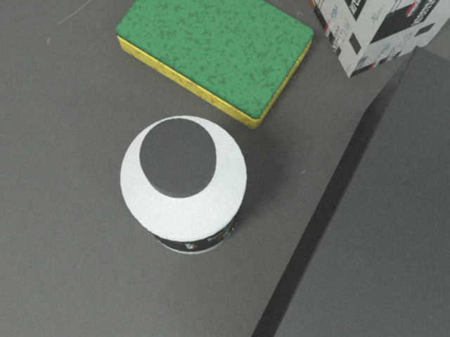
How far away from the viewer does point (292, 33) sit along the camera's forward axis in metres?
0.347

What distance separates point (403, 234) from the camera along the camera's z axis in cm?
24.9

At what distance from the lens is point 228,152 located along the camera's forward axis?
0.254 meters

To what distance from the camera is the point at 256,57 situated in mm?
343

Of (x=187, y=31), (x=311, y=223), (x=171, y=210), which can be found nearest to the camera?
(x=171, y=210)

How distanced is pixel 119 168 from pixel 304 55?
0.136 meters

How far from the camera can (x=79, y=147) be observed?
35.6 centimetres

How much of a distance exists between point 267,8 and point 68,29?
13.0cm

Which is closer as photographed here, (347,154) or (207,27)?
(347,154)

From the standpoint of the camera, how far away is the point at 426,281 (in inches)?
9.63

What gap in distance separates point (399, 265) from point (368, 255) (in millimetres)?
14

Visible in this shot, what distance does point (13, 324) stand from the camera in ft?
1.090

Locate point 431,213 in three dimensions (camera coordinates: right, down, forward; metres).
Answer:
(0.090, 0.019, 0.251)

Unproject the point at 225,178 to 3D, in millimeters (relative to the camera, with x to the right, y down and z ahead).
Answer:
(0, 4, 247)

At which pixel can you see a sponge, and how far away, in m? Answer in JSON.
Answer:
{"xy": [219, 49], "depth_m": 0.344}

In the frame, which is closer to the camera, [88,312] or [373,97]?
[88,312]

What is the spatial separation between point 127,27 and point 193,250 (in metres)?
0.140

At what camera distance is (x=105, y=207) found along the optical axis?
348 millimetres
